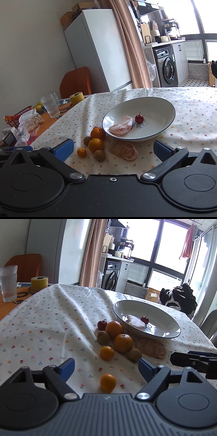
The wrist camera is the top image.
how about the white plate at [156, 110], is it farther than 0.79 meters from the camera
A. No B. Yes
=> A
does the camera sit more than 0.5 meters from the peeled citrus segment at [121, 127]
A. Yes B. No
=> B
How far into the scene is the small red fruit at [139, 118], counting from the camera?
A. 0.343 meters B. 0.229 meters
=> A
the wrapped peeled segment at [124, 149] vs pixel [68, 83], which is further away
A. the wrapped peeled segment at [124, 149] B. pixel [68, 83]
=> B
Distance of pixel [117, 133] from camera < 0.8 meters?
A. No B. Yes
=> B
